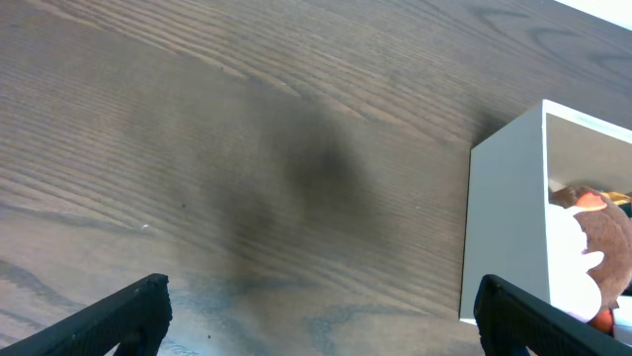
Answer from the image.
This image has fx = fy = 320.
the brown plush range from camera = 10.0 inches
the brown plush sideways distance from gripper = 9.1 inches to the right
